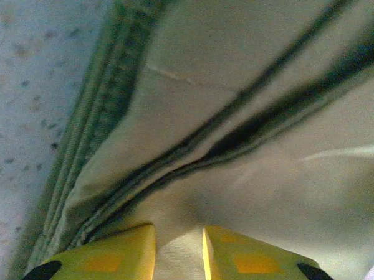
The gripper tips — how far from the olive cloth at (x=255, y=156) in mm? Roughly is fine. Write numbers in words. -> Forty-three millimetres.
